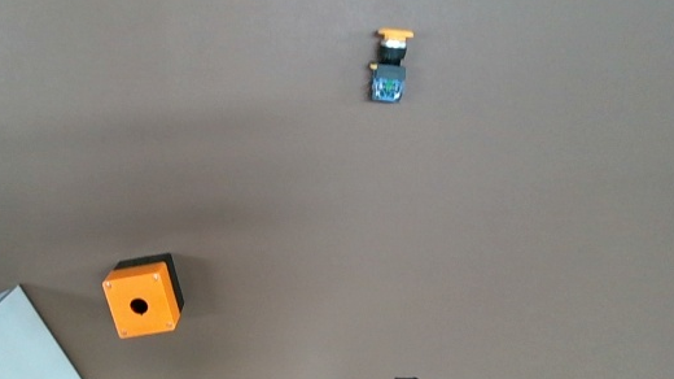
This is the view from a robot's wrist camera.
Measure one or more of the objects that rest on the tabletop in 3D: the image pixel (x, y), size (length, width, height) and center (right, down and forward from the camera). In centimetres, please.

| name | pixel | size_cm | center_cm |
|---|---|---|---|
| small toy figure | [388, 85] | [7.8, 3.8, 2.4] | [5.7, -13.8, 57.5] |
| orange cube | [144, 296] | [8.6, 8.2, 6.3] | [-23.4, 12.6, 60.3] |

